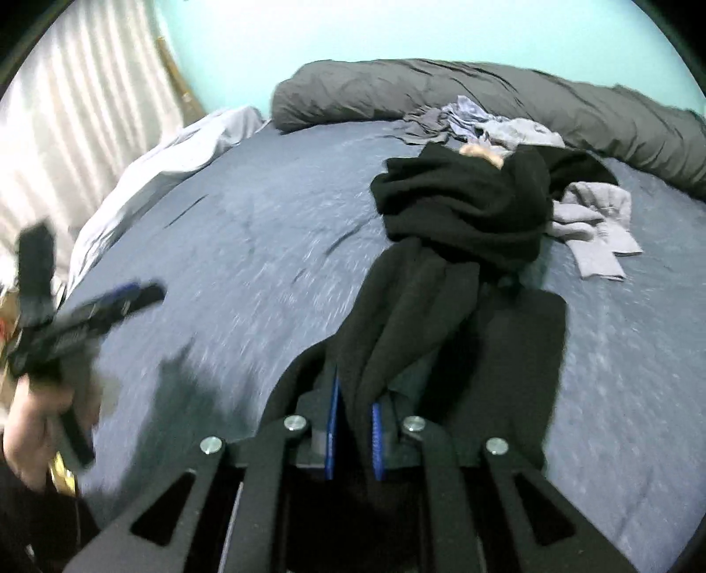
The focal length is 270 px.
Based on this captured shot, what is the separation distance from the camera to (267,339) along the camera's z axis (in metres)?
0.291

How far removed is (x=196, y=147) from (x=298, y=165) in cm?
74.0

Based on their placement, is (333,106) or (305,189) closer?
(305,189)

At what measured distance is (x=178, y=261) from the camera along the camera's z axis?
45.0 cm

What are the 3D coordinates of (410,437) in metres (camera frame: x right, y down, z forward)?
(0.017, 0.040, 0.072)

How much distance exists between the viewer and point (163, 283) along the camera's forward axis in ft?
1.372

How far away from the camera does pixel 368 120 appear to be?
2.348 ft

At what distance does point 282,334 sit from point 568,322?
12.19 inches

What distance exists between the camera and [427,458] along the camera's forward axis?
6.2 centimetres

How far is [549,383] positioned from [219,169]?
1052 millimetres

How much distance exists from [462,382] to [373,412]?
0.135m

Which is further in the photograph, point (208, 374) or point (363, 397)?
point (208, 374)

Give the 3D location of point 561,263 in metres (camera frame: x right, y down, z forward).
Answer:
(0.258, -0.048, 0.260)

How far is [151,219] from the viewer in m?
0.681

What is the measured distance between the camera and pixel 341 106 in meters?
0.695

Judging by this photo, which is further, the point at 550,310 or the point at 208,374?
the point at 208,374

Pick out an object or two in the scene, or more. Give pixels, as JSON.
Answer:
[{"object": "black garment", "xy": [459, 211]}]

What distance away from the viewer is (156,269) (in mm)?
456
